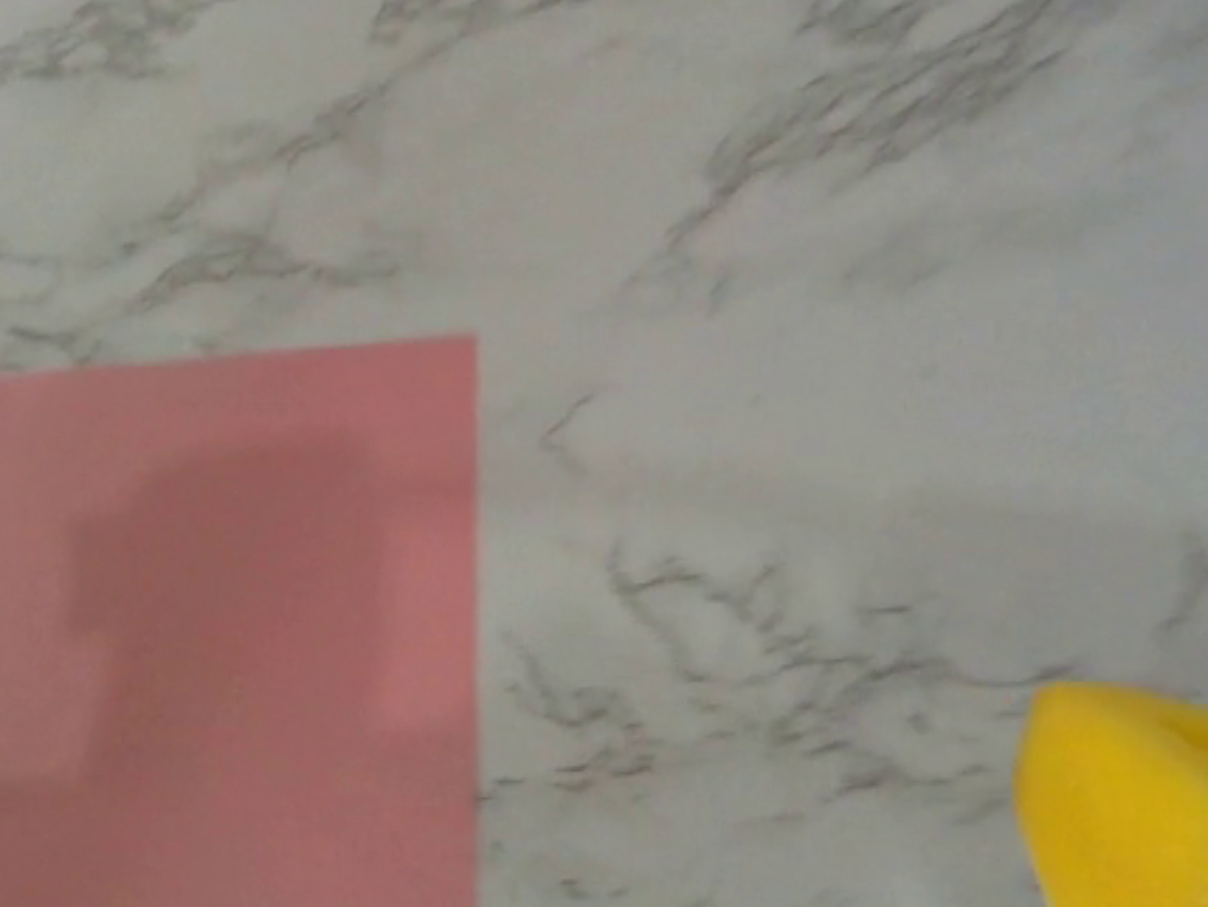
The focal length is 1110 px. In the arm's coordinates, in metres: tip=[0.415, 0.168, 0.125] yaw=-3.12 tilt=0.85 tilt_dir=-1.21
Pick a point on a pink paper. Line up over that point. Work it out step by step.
Pink paper: at (173, 592)
Spot straight below the gripper: (703, 730)
Offset right in the image ≈ -0.108 m
Offset up in the image ≈ 0.026 m
Image right, in the arm's axes = (cos(yaw), sin(yaw)) = (cos(-3.12), sin(-3.12)) = (-1.000, -0.022)
Image up, in the arm's axes = (-sin(yaw), cos(yaw)) = (0.022, -1.000)
Move = offset right × image right + offset up × image up = -0.108 × (-1.000, -0.022) + 0.026 × (0.022, -1.000) = (0.109, -0.024) m
New position = tip + move = (0.415, 0.168) + (0.109, -0.024) = (0.524, 0.144) m
Length of the move = √(0.109² + (-0.024)²) = 0.112 m
Lined up before the move (within 0.02 m)? 0.112 ≥ 0.02, so no
